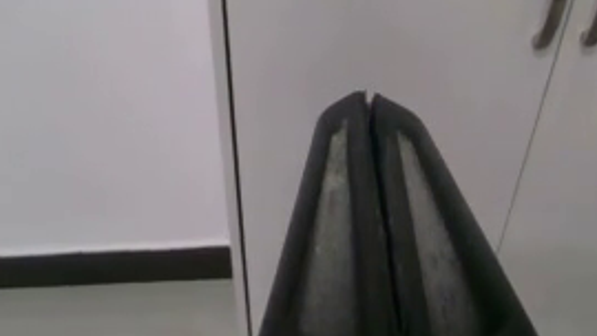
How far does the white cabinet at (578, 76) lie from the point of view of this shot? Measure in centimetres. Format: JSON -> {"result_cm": 53.4}
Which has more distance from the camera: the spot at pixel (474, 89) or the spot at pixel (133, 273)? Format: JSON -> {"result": "spot at pixel (133, 273)"}
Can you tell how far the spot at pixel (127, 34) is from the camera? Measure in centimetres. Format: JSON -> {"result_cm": 79.1}
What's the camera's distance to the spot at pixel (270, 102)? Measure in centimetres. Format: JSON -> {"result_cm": 52.0}
